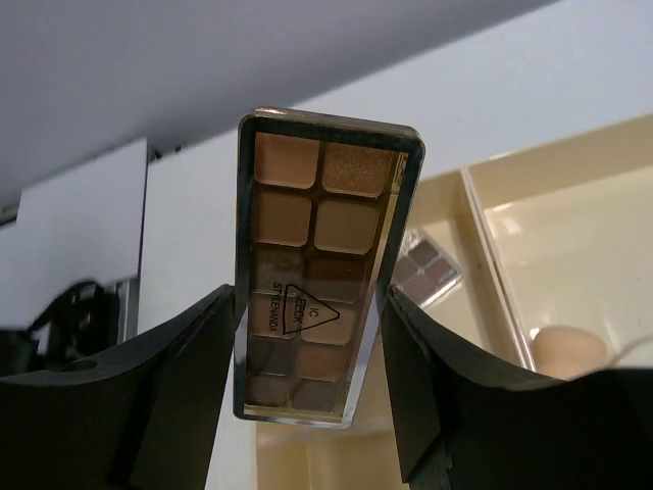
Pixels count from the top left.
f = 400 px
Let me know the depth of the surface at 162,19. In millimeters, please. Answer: About 384 mm
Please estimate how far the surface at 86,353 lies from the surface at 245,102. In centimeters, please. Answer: About 32.7 cm
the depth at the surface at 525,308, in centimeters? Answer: About 28.1 cm
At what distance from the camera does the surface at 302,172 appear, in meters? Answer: About 0.114 m
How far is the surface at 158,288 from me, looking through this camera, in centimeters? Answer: About 41.5 cm
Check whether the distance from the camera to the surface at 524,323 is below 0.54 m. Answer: Yep
